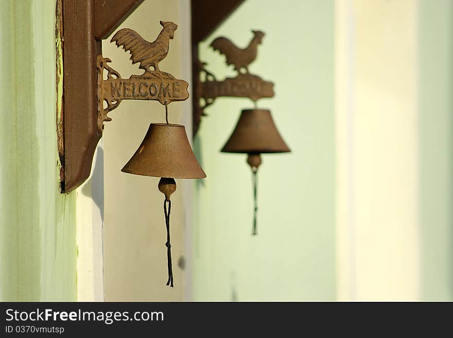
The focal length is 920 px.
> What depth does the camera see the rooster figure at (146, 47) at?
1159 mm
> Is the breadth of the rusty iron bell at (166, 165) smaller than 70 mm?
Nope
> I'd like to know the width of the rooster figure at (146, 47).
74 mm
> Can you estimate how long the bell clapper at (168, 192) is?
138 mm
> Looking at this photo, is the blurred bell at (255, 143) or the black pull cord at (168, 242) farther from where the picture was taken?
The blurred bell
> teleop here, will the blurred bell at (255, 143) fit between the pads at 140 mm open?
Yep
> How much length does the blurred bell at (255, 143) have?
216 mm
